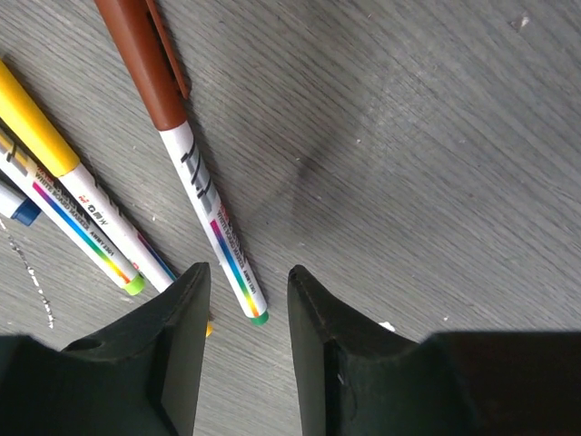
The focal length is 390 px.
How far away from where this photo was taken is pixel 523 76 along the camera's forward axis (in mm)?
119

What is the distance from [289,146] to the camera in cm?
13.5

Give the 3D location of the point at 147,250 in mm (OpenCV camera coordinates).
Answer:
(-60, 14, 160)

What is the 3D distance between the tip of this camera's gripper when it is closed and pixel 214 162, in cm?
4.2

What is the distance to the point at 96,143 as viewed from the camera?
13.8cm

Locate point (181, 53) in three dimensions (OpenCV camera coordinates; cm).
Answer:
(-3.4, -5.1, 11.8)

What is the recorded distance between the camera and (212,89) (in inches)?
4.90

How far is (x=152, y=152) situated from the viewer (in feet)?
0.455

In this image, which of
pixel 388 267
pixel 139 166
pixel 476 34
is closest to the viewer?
pixel 476 34

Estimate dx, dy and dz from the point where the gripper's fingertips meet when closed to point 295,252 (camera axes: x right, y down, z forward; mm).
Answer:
(19, -5, 16)

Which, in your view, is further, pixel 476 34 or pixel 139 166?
pixel 139 166

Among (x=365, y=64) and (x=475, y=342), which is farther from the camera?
(x=365, y=64)

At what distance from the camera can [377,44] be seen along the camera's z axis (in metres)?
0.115

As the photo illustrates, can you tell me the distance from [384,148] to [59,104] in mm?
112

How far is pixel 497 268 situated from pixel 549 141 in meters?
0.055

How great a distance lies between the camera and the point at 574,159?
134mm

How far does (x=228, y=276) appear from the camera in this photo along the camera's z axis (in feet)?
0.531

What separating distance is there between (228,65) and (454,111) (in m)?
0.071

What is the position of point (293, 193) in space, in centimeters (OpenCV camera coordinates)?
(0.1, -0.9, 14.7)

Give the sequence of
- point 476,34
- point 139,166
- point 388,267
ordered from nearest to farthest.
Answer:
point 476,34
point 139,166
point 388,267

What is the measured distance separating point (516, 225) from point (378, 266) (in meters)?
0.052

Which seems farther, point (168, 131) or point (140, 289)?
point (140, 289)

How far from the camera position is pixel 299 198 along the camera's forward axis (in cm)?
14.8

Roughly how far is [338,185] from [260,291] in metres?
0.060

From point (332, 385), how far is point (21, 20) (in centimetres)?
13.5

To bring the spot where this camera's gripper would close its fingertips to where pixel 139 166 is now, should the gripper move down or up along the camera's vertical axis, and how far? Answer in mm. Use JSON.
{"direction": "up", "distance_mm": 39}

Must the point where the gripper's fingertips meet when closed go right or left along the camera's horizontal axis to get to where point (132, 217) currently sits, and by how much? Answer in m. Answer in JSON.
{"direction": "left", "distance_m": 0.048}
